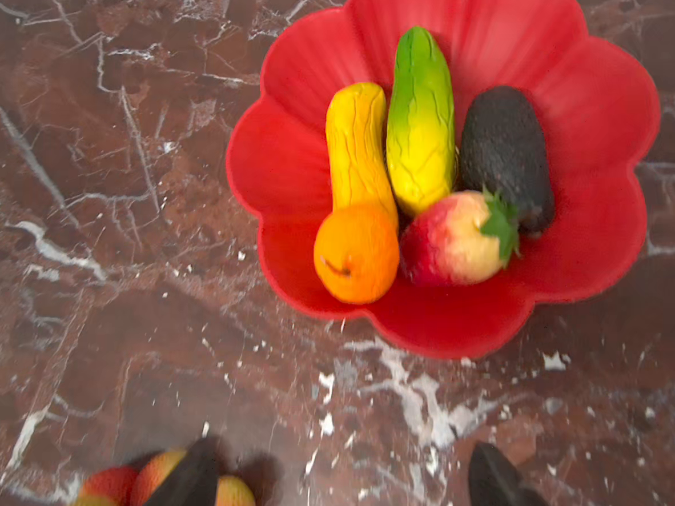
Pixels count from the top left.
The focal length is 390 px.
Operator: If the tangerine at column 356, row 256 were slid straight toward the dark avocado, would it move right or left across the image?
A) left
B) right
Robot: B
Operator: A point one quarter of the way from the tangerine at column 356, row 256 toward the dark avocado lies on which side of the tangerine at column 356, row 256, left or right?
A) left
B) right
Robot: B
Operator: Would tapping the red-yellow apple from the right move it closer to the middle of the image?
A) no
B) yes
Robot: B
